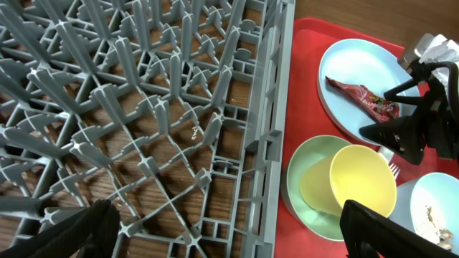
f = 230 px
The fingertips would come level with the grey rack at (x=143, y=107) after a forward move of 18.8 cm.
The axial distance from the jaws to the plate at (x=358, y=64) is 33.2 cm.
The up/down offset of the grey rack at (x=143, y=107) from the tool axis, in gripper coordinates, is 2.6 cm down.
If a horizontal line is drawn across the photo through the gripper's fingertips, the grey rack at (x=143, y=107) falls above it.
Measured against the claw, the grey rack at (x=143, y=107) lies left.
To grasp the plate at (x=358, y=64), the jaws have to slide right.
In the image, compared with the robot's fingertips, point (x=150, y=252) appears lower.
